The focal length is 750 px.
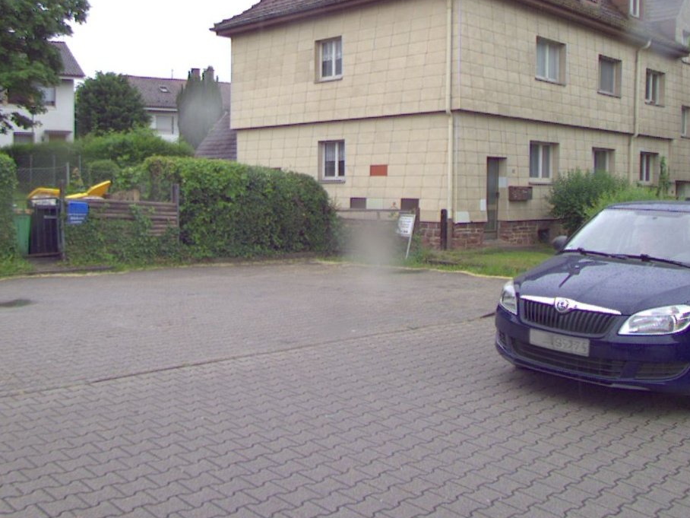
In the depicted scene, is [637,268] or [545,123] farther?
[545,123]

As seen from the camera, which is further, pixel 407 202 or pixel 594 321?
pixel 407 202

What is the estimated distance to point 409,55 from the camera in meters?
18.2

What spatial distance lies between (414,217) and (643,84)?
38.5ft

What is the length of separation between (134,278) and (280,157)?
33.6 ft

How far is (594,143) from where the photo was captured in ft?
74.9

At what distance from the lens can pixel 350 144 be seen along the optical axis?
65.0 ft

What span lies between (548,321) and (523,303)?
0.24 metres

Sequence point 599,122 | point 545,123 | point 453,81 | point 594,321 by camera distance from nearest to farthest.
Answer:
point 594,321 → point 453,81 → point 545,123 → point 599,122

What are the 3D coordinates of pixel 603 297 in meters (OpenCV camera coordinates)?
(1.80, 0.25, 5.55)

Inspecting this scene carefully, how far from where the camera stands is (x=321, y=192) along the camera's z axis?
18.3m

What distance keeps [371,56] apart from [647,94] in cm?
1096

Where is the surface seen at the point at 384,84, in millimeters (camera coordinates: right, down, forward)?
(966, -4177, 18777)

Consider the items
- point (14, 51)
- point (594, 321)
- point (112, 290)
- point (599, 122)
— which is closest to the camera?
point (594, 321)

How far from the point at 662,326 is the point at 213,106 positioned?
108 feet

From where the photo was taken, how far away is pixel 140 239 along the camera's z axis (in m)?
14.4

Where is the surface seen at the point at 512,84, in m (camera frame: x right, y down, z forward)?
(4.11, -4.16, 18.98)

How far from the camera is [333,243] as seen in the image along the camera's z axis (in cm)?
1844

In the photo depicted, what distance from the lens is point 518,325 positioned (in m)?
5.94

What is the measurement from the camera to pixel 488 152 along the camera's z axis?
18591mm

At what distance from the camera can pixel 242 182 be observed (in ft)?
53.8

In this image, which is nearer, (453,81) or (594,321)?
(594,321)

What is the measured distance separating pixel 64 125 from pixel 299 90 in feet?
86.2
